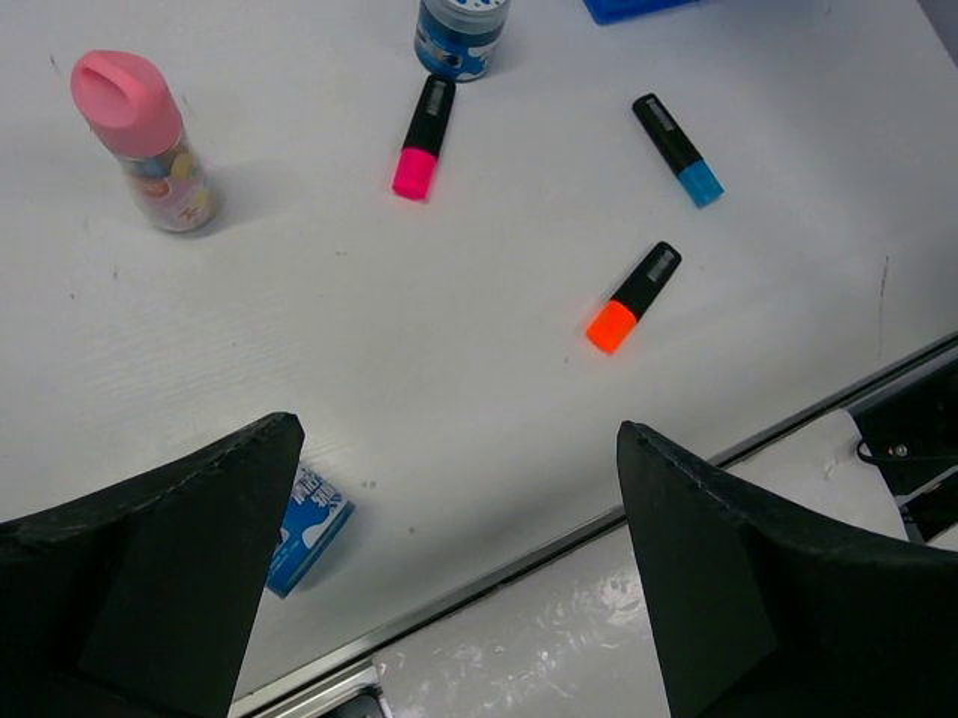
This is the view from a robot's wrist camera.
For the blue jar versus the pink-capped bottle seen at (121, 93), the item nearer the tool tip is the pink-capped bottle.
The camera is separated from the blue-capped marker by 47.8 centimeters.
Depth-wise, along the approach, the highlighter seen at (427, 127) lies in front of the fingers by 32.6 centimeters.
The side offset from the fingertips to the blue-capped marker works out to 16.5 centimeters right.
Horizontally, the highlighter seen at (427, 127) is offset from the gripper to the left.
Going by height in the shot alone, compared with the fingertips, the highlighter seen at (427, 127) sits higher.
